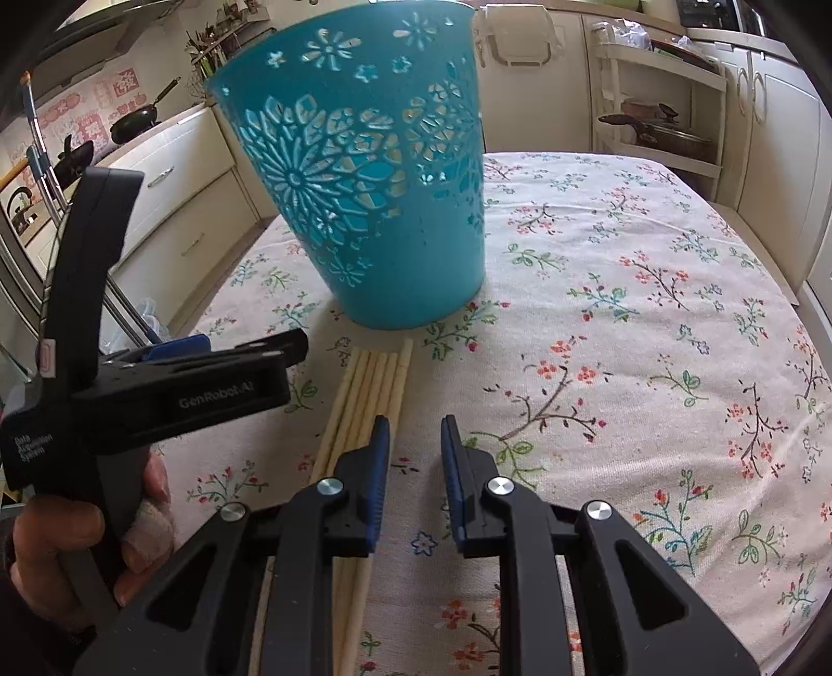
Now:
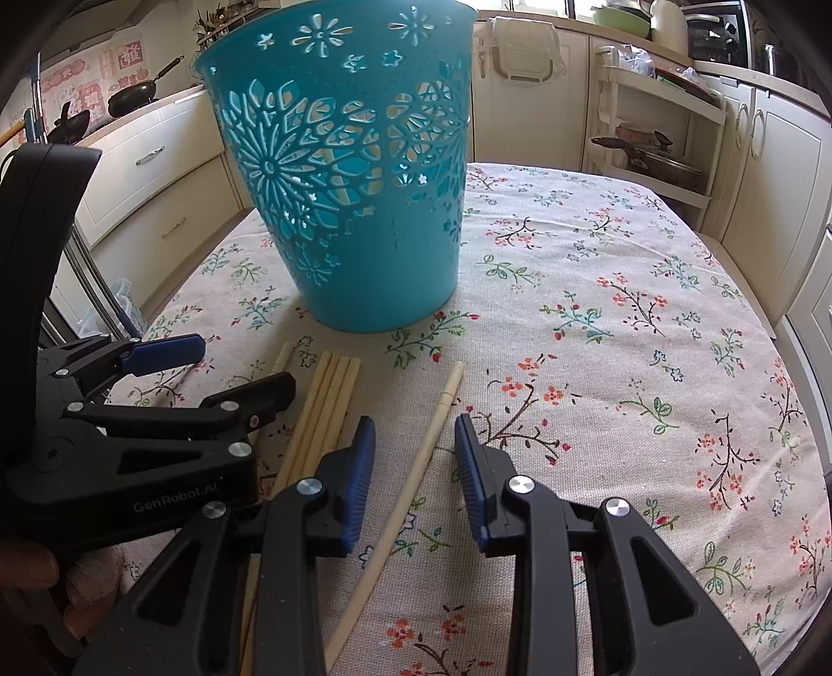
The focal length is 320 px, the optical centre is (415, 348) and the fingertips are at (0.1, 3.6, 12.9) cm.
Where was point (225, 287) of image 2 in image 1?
[256, 296]
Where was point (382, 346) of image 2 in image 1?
[419, 340]
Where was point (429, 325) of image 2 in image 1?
[463, 316]
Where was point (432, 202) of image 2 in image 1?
[455, 198]
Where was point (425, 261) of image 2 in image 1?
[452, 255]
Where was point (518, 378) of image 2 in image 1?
[551, 361]
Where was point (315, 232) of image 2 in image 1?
[346, 237]
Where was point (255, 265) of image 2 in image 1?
[284, 273]
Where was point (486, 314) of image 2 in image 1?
[516, 301]
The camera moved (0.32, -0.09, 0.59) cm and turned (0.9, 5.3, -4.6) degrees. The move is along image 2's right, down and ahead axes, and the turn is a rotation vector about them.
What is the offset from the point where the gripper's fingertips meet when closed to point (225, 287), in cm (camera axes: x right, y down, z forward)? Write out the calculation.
In image 1: (256, 296)
Lens distortion: too large to triangulate
Estimated depth ~ 21.7 cm
Right of the camera ~ -15.0 cm
Down from the camera ~ -4.8 cm
Offset = (right, down, depth) - fingertips = (-15.0, -4.8, 21.7) - (0.1, 3.6, 12.9) = (-15.1, -8.4, 8.8) cm
Between the fingers? no
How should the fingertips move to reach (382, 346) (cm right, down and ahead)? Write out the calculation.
In image 1: (419, 340)
Lens distortion: small
Corrected for the turn = (419, 340) rotated by (-0.9, -5.3, 4.6) degrees = (390, 344)
Shift in x = 390 - 382 = 8 px, too small to triangulate
Estimated depth ~ 16.4 cm
Right of the camera = (x - centre x) * depth / focal length = (382 - 415) * 16.4 / 320 = -1.7 cm
Down from the camera = (y - centre y) * depth / focal length = (346 - 348) * 16.4 / 320 = -0.1 cm
Offset = (right, down, depth) - fingertips = (-1.7, -0.1, 16.4) - (0.1, 3.6, 12.9) = (-1.8, -3.7, 3.5) cm
Between the fingers? no
